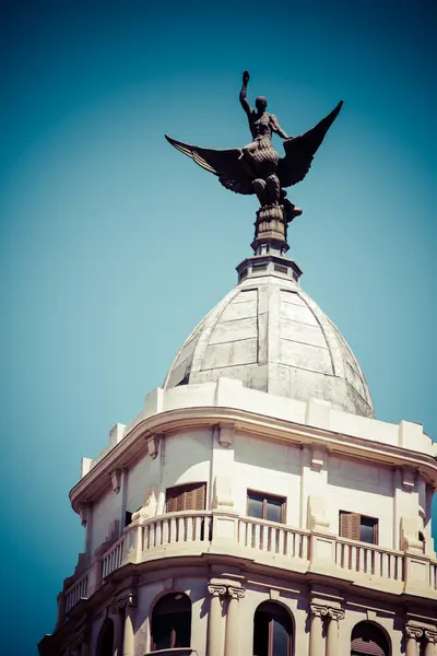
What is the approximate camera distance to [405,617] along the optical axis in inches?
2995

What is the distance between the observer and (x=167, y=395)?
256 ft

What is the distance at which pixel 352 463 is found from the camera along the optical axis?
78.8m

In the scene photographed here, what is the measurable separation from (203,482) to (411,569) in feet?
22.5

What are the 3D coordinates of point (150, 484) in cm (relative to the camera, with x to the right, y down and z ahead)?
(-210, 481, 7769)

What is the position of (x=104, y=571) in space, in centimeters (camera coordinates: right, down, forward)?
(-353, 751, 7825)

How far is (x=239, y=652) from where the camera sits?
73438 millimetres

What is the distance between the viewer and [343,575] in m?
75.8

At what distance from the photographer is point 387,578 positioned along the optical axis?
76.7 metres

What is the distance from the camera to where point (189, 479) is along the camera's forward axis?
7669cm

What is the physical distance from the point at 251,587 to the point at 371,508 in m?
5.78

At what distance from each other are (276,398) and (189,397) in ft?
9.07

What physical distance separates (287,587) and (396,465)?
6269 mm

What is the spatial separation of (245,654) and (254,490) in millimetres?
5636

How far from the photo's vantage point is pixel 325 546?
250 feet

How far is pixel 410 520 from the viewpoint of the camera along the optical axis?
257 ft

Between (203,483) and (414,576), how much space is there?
7014 mm

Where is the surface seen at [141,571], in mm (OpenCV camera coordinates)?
(-2293, 7238, 75375)
